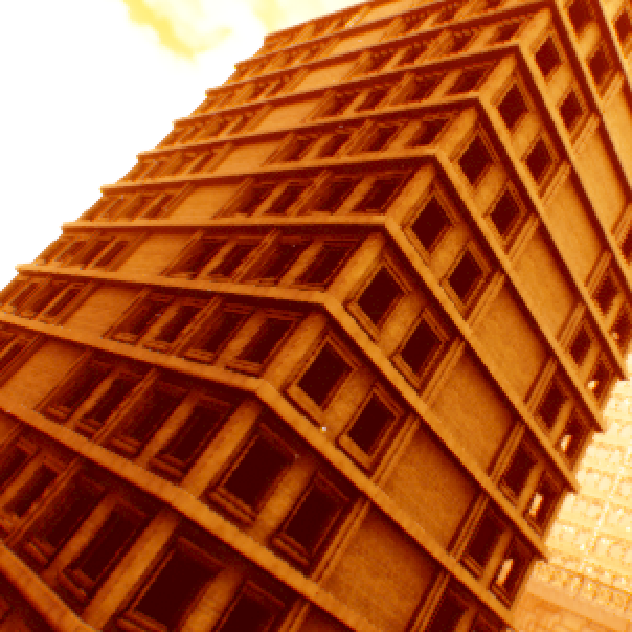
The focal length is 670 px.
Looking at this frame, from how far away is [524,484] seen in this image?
2502cm

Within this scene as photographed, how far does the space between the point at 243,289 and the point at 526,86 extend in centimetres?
1249

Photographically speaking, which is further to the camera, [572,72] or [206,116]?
[206,116]

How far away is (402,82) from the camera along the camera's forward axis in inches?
1031

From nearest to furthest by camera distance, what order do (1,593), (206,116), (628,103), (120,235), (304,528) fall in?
(1,593) < (304,528) < (628,103) < (120,235) < (206,116)

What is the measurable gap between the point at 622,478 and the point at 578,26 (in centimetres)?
4875

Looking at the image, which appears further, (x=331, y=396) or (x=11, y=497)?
(x=11, y=497)

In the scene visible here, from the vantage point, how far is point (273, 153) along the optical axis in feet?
94.8

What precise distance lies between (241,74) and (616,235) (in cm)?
2668

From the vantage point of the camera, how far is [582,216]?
26284mm

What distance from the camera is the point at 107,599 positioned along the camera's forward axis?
15.8 metres

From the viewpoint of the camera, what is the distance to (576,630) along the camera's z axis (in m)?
46.6

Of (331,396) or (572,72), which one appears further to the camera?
(572,72)

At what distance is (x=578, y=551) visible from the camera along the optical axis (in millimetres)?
59646

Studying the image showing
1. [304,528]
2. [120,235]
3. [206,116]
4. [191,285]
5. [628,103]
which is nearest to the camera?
[304,528]

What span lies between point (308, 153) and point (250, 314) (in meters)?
9.42

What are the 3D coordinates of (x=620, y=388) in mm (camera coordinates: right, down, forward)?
(33055, 7833, 68151)

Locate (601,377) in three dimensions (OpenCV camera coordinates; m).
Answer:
(13.03, 2.81, 28.77)

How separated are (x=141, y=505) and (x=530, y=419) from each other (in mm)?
13987

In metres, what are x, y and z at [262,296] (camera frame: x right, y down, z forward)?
(-1.40, -0.64, 20.35)

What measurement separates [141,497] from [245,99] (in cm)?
2663

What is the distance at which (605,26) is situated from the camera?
25.6 m

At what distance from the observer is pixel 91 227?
36.1 meters
